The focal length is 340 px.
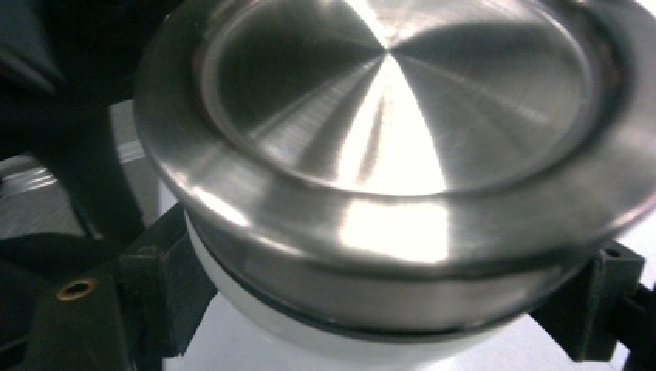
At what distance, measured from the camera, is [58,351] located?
0.150ft

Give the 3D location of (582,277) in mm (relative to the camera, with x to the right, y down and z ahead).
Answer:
(49, 18, 65)

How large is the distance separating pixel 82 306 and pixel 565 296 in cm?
9.2

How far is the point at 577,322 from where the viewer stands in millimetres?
69

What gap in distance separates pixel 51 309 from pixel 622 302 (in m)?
0.100

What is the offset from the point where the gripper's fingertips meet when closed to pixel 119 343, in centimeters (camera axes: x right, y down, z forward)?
(-3.8, 1.6, -6.5)

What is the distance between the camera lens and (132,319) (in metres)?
0.061

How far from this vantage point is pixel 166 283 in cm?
6.2

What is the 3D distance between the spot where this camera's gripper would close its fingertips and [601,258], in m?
0.067

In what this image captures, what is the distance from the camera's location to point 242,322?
17.9 centimetres

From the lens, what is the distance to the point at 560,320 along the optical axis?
0.074 meters

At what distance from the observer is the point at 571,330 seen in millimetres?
71

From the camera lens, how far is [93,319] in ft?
0.166

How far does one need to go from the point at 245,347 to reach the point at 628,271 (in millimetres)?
162

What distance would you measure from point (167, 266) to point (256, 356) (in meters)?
0.129

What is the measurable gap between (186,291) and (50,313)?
0.023 meters

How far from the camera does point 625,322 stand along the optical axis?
0.207 feet

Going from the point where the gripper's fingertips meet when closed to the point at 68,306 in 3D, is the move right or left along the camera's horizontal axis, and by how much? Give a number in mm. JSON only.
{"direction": "left", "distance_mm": 50}

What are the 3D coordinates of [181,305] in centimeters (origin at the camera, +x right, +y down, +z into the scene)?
(-3.0, 2.5, 6.8)

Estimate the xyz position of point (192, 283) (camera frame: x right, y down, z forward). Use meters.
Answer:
(-0.029, 0.021, 0.073)

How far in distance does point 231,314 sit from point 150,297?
130 mm
